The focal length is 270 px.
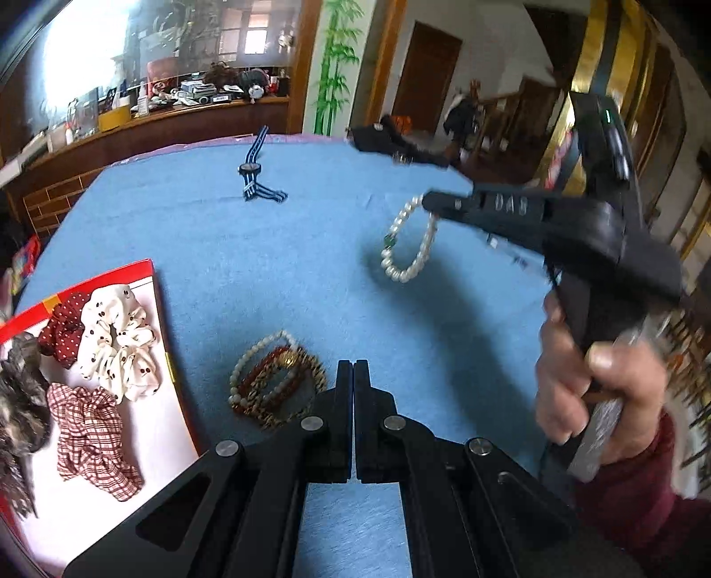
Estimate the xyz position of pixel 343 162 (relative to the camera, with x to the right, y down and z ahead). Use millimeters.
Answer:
(-20, -276, 514)

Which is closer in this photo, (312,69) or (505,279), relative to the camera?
(505,279)

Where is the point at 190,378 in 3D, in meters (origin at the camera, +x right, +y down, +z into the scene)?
(-0.126, 0.063, 0.178)

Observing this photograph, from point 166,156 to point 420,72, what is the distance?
467.6cm

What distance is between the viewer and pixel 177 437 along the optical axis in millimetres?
144

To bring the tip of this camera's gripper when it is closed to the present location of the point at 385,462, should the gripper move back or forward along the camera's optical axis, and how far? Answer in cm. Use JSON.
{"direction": "back", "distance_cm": 6.4}

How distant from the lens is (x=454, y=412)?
200 millimetres

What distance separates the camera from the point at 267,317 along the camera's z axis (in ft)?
0.77

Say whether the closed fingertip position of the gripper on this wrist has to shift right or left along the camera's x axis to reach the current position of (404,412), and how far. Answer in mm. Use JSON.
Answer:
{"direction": "right", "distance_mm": 39}

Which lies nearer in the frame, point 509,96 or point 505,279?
point 505,279

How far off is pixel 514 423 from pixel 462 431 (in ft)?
0.19

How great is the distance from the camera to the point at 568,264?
99 mm

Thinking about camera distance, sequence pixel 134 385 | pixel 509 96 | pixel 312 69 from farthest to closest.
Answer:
pixel 509 96, pixel 312 69, pixel 134 385

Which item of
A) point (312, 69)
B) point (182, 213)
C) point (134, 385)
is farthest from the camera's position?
point (312, 69)

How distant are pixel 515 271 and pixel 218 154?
60.3cm

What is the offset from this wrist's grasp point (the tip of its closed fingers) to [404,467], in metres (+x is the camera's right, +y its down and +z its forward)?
(0.014, 0.011, -0.068)

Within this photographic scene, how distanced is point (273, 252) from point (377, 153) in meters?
0.46

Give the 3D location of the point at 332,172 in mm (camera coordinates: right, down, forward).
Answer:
(-39, -230, 467)

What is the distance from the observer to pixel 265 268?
10.72 inches

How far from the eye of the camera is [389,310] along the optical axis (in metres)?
0.26

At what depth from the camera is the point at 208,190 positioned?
36.3 centimetres

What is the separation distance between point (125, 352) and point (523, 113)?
12.478 feet

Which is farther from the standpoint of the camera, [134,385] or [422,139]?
[422,139]

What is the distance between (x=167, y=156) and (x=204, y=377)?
0.55m

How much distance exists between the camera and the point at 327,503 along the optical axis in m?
0.14

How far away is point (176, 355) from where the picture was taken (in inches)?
7.40

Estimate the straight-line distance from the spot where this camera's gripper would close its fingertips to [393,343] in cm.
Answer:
11.5
